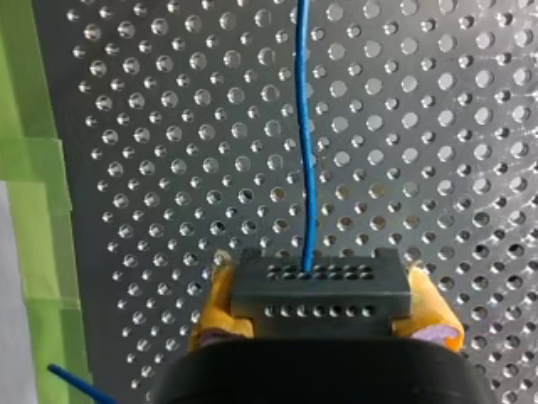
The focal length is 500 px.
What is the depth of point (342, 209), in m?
0.306
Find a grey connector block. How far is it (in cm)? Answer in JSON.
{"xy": [321, 290], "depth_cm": 11.7}
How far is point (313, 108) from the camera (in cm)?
29.2
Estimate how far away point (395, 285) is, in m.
0.118
